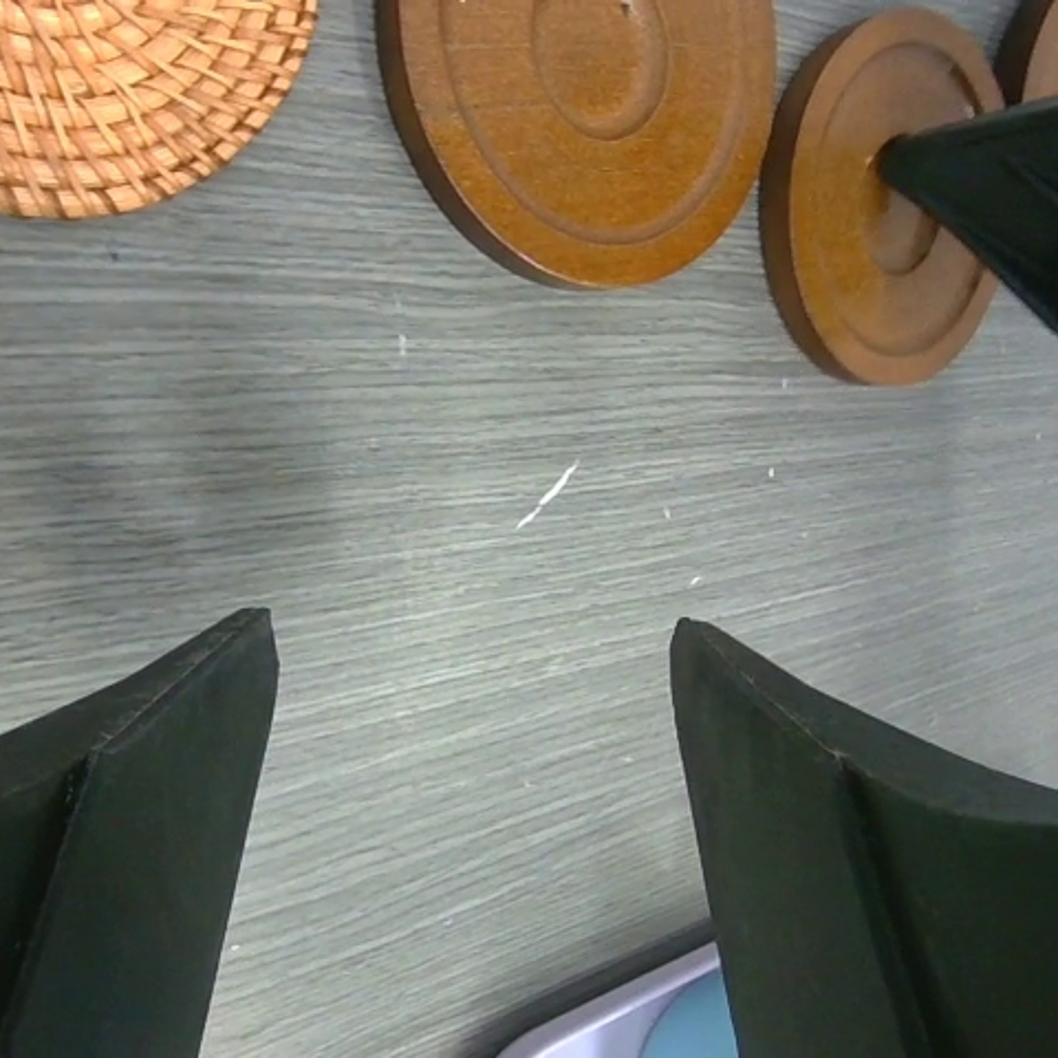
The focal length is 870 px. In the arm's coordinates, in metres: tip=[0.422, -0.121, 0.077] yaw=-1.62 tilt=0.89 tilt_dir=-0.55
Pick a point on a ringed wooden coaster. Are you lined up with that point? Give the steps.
Ringed wooden coaster: pixel (587, 133)
Going straight down, the gripper lands at: (341, 575)
Error right in the image: about 0.059 m
Error up in the image: about 0.104 m
Image right, in the arm's axes = (cos(yaw), sin(yaw)) = (cos(-1.62), sin(-1.62)) = (-0.049, -0.999)
Image up, in the arm's axes = (-sin(yaw), cos(yaw)) = (0.999, -0.049)
Move = error right * image right + error up * image up = 0.059 * (-0.049, -0.999) + 0.104 * (0.999, -0.049) = (0.101, -0.064) m
Goal = tip + move = (0.422, -0.121) + (0.101, -0.064) = (0.523, -0.185) m
Distance to move = sqrt(0.101^2 + (-0.064)^2) = 0.120 m
Lined up (within 0.02 m)? 0.120 >= 0.02, so no
